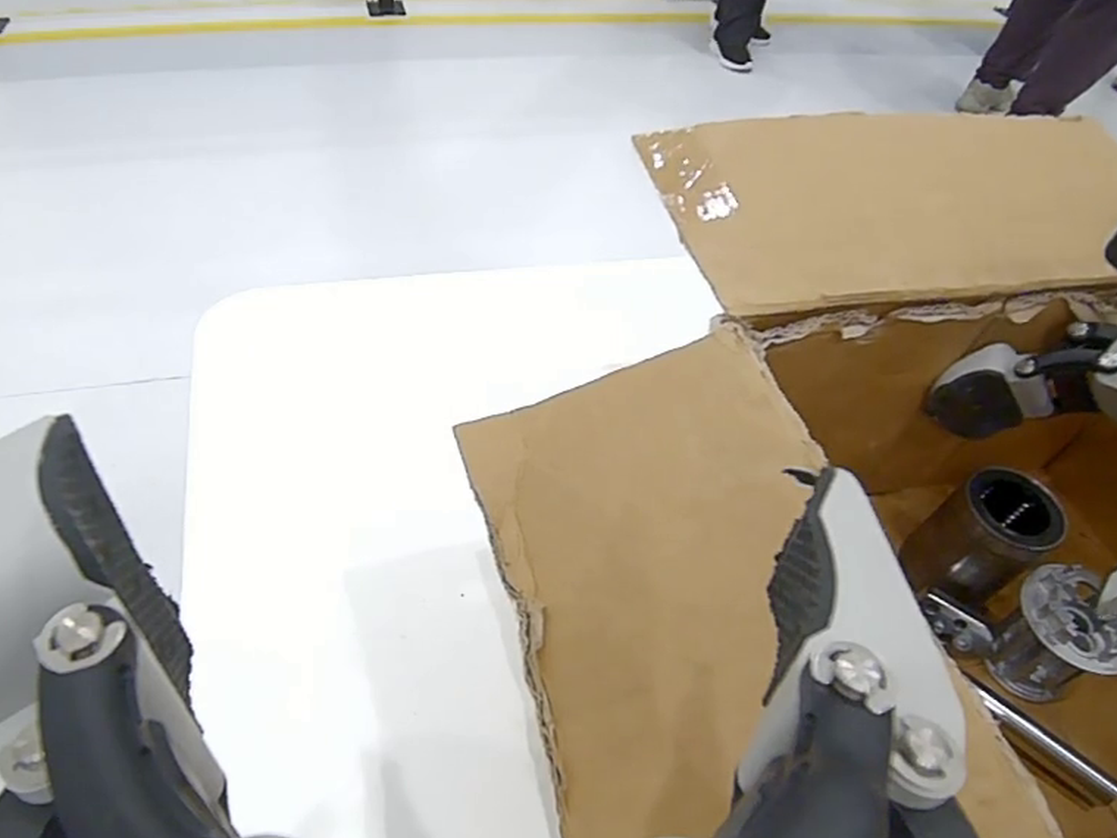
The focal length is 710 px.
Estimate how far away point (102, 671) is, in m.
0.076
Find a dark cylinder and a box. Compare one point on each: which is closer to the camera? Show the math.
Dark cylinder: pixel (1001, 522), depth ≈ 36.0 cm
Box: pixel (629, 543), depth ≈ 24.0 cm
Compare the depths: 24.0 < 36.0
Answer: box
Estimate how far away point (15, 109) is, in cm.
207.8
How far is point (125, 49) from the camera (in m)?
2.373
